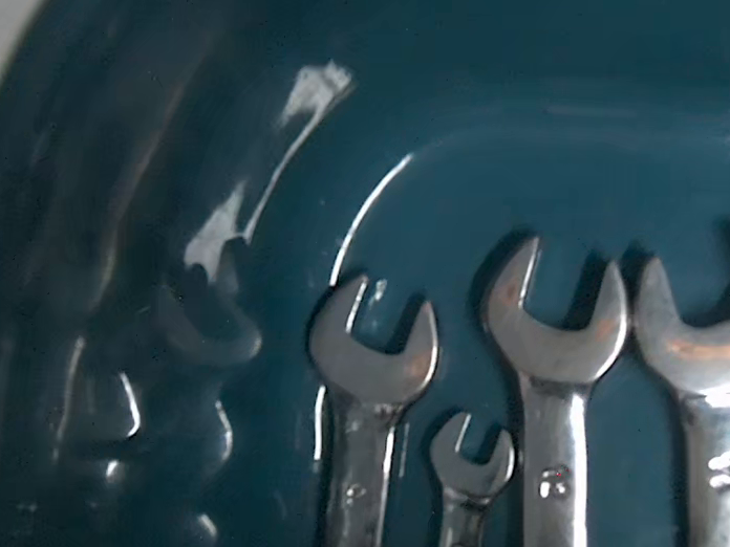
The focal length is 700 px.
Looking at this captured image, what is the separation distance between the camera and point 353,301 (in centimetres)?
12.6

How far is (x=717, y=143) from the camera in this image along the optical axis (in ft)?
0.365

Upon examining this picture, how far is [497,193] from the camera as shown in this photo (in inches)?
4.92

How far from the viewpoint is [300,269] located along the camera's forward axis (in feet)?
0.408

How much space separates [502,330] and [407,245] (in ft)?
0.074

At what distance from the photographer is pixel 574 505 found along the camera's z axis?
0.375ft

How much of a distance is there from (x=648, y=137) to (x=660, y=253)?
0.75 inches

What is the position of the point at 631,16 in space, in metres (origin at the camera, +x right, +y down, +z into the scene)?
(0.039, -0.035, 0.098)

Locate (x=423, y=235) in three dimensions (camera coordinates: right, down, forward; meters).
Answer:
(0.011, -0.006, 0.128)

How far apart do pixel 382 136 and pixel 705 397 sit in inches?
2.72

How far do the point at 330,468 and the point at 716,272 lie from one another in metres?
0.073

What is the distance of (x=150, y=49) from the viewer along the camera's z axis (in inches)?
3.47

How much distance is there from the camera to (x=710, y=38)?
9.9cm

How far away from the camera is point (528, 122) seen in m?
0.122

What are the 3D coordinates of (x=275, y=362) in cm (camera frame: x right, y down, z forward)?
(-1.3, 1.4, 12.3)

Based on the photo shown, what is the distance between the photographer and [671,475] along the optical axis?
0.112 metres
